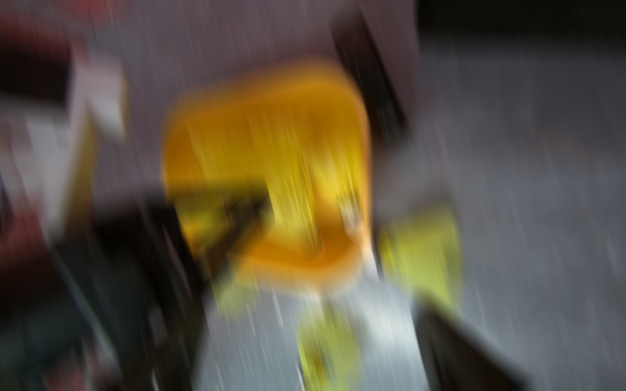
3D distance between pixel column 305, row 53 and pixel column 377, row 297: 10.1 inches
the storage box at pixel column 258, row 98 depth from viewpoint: 8.4 inches
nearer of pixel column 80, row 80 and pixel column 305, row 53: pixel column 80, row 80
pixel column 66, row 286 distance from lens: 3.8 inches
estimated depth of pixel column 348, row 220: 8.1 inches
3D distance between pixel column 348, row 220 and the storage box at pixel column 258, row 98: 5.5 inches
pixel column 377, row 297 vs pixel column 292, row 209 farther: pixel column 377, row 297
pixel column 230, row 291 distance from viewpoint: 11.0 inches
